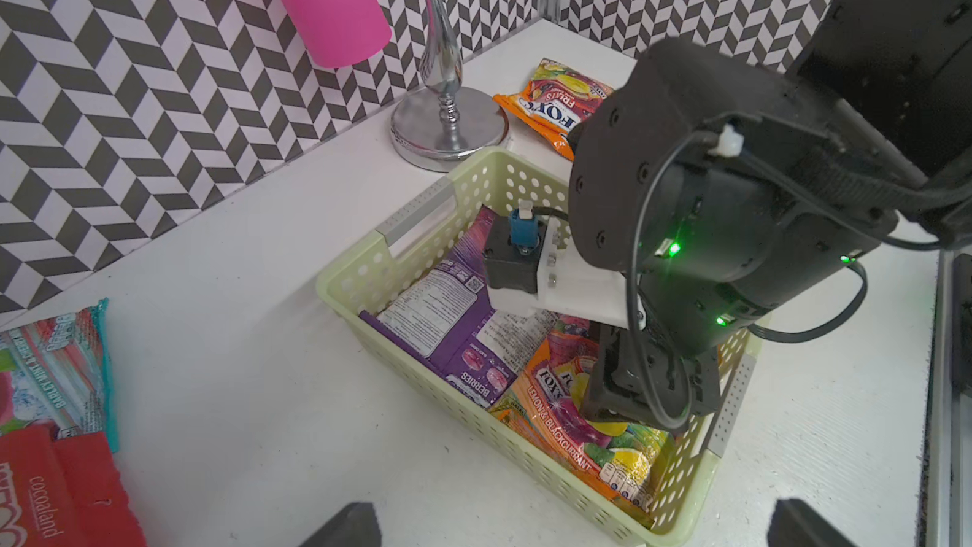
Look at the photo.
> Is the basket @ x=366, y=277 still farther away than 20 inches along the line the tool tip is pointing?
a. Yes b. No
b.
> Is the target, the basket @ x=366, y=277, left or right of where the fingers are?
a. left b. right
a.
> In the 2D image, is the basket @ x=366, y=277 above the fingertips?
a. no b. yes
b.
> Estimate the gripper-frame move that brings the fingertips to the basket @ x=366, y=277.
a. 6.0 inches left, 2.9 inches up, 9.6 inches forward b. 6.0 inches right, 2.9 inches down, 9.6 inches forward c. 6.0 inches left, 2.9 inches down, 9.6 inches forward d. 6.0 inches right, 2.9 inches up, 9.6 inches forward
c.
